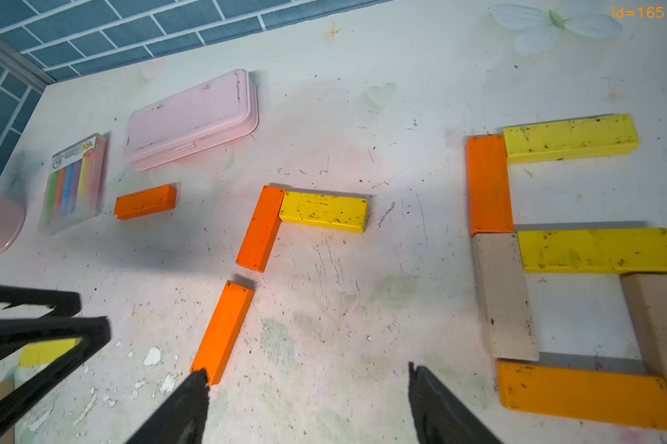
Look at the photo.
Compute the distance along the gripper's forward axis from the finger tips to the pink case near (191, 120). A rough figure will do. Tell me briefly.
It's 31 cm.

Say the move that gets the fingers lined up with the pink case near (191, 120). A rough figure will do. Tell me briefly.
That's 15 cm to the left and 5 cm up.

